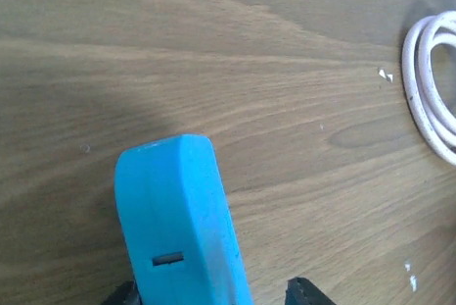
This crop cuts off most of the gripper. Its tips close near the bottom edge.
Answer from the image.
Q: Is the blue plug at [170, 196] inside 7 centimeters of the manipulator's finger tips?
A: yes
